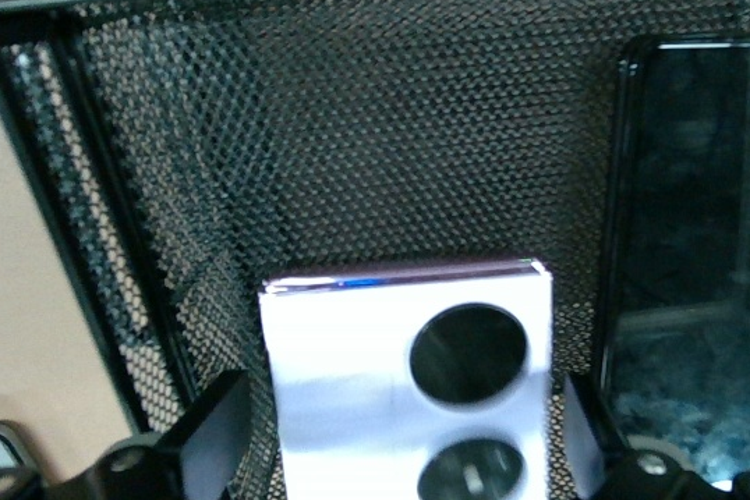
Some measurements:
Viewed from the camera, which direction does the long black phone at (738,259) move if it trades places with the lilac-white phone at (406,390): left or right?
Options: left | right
left
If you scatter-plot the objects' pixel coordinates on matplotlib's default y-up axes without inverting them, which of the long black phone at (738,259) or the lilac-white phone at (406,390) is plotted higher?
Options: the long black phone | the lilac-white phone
the lilac-white phone
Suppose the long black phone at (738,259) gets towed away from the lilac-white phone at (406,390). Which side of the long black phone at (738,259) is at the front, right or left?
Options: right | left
right
